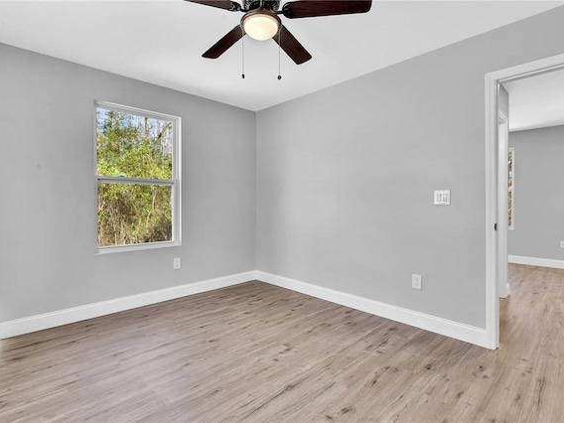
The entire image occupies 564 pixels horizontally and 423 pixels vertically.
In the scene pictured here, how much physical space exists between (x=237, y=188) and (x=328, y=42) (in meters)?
2.32

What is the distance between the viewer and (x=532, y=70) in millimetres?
2202

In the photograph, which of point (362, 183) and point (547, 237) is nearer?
point (362, 183)

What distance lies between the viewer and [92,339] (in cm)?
258

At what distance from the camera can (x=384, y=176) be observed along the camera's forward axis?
3.07 meters

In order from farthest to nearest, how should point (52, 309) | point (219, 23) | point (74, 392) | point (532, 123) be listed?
point (532, 123)
point (52, 309)
point (219, 23)
point (74, 392)

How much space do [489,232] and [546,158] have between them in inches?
174

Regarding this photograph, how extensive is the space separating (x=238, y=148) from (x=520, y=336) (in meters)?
3.71

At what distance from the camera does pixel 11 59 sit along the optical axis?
2.63 m

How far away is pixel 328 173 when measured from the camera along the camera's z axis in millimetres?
3594

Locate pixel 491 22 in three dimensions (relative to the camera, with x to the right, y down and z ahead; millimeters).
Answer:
(1564, -1415, 2277)

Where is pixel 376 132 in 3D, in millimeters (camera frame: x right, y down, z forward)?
(970, -807, 3123)

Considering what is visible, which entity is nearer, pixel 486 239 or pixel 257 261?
pixel 486 239

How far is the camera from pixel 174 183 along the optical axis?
3.72 meters

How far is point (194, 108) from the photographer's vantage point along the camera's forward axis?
384cm

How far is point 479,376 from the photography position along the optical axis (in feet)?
6.54

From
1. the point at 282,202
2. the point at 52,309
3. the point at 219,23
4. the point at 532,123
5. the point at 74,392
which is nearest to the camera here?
the point at 74,392

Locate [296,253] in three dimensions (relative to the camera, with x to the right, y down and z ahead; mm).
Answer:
(189, 549, 3987)

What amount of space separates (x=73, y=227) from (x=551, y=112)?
21.0ft

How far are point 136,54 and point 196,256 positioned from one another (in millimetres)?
2288

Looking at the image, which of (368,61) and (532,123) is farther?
(532,123)

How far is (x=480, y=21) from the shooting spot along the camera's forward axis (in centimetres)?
227

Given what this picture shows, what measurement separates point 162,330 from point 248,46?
2605mm
